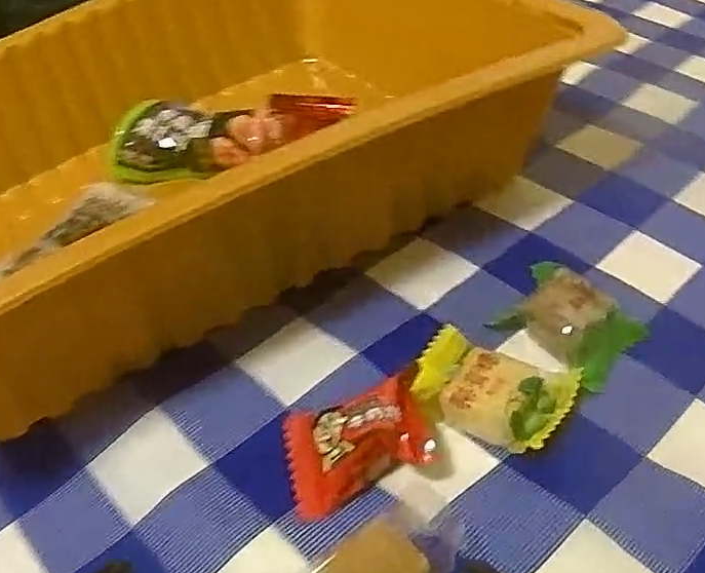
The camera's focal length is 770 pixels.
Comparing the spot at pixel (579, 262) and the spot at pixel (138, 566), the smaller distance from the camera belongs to the spot at pixel (138, 566).
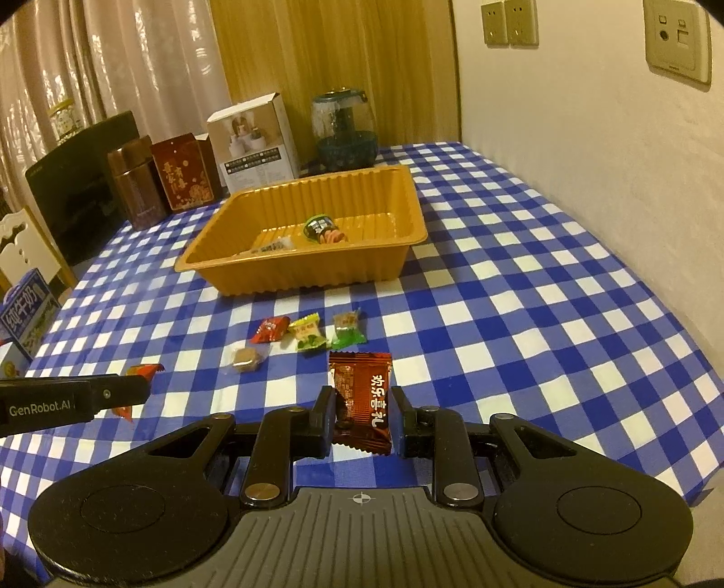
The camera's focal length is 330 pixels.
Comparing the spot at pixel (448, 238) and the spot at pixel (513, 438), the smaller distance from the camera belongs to the spot at pixel (513, 438).
